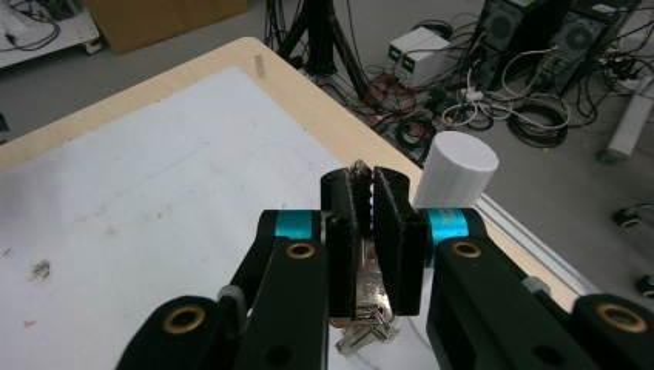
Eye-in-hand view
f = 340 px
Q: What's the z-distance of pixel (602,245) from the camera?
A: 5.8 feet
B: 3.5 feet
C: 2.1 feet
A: B
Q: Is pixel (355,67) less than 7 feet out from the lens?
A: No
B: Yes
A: B
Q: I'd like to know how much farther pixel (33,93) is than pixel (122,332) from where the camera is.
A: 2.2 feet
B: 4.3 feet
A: B
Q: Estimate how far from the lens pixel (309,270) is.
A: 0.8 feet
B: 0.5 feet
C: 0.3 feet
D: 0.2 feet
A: D
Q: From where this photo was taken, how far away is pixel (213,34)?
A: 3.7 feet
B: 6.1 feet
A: B
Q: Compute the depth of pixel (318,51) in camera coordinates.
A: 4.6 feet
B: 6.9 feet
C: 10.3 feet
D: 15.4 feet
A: A
